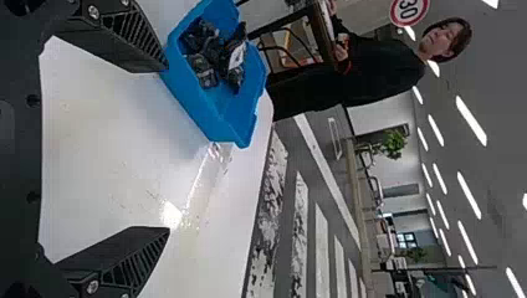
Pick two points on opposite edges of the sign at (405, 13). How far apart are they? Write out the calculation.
Actual size ≈ 39.1 cm
Edge pixels: (390, 13), (425, 13)
Size in the image = 425 − 390 = 35 px
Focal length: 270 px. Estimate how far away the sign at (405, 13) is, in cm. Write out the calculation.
Distance from the camera = focal length × actual size ÷ size in the image = 270 × 39.1 ÷ 35 = 301.6 cm
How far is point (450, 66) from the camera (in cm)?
513.2
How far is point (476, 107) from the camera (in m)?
4.65
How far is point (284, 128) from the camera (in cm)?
335.0
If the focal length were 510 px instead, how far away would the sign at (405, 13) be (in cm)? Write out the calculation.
Distance from the camera = focal length × actual size ÷ size in the image = 510 × 39.1 ÷ 35 = 569.7 cm
